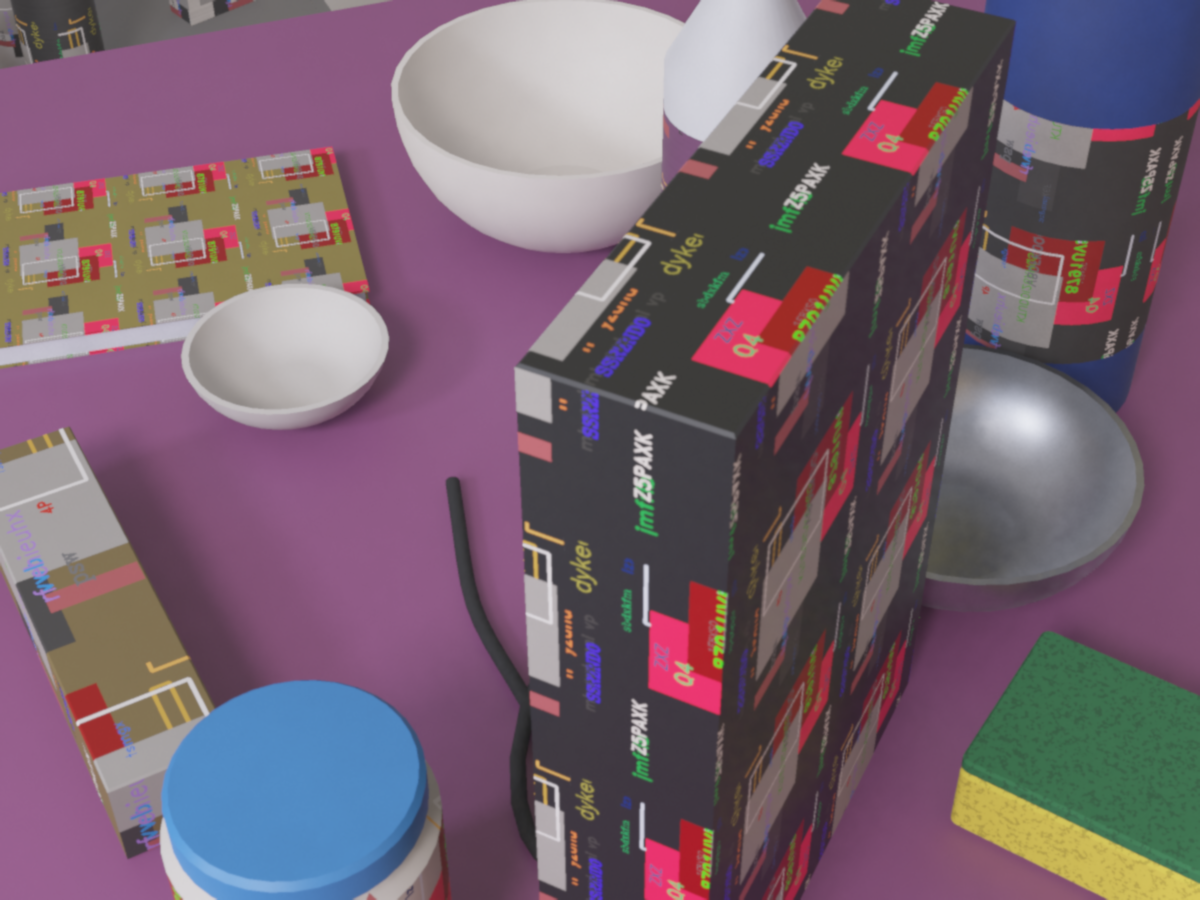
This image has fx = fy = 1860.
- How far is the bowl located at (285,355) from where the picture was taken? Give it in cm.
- 84.4 centimeters
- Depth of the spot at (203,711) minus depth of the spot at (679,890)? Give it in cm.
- 14.1 centimeters
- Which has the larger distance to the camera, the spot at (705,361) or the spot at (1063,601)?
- the spot at (1063,601)
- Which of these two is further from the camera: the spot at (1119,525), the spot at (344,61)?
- the spot at (344,61)
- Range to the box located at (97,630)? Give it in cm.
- 67.4 centimeters
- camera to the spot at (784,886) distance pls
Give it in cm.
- 59.9 centimeters
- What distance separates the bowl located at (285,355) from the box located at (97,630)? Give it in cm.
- 20.5 centimeters
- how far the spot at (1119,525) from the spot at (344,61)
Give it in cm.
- 53.0 centimeters
